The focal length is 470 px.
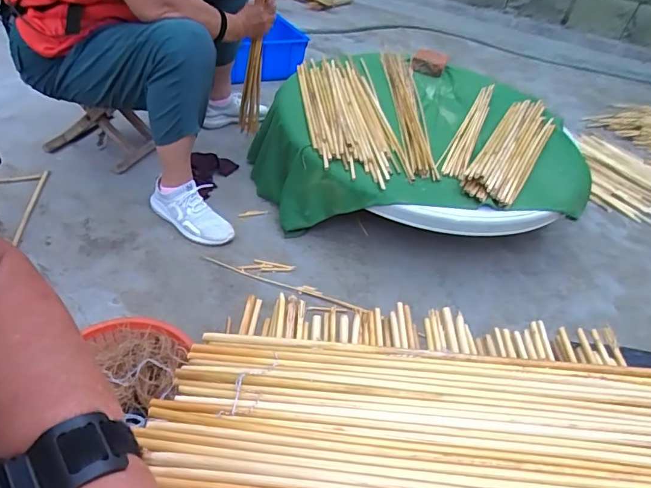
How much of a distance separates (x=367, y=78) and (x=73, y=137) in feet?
3.094

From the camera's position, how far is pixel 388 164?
4.036ft

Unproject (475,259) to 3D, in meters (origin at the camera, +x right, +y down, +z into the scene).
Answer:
(0.427, 0.044, 1.348)

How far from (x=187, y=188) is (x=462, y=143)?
789mm

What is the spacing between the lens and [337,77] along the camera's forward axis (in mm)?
1530

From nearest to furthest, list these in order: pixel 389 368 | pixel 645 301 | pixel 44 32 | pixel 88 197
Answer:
pixel 389 368, pixel 44 32, pixel 88 197, pixel 645 301

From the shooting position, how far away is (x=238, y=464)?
329mm

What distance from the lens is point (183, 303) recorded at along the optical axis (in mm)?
1053

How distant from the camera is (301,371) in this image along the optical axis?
398 mm

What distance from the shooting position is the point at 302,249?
1248 mm

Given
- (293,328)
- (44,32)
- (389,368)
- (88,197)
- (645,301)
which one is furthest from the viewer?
(645,301)

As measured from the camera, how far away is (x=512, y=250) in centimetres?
141.8

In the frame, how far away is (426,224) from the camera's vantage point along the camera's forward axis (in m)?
1.142

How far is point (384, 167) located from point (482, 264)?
413 millimetres

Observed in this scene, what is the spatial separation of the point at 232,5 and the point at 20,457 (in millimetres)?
1331

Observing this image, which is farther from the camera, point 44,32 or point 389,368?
point 44,32

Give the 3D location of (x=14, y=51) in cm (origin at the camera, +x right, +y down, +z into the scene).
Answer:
(-75.6, -46.8, 112.5)

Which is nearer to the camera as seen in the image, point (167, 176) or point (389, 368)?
point (389, 368)

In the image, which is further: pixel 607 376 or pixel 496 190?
pixel 496 190

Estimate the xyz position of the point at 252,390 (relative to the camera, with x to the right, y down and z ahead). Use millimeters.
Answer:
(-60, 119, 380)

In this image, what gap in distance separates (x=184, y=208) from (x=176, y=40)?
39.2 centimetres

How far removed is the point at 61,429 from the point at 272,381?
0.178m

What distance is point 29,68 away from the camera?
3.672ft
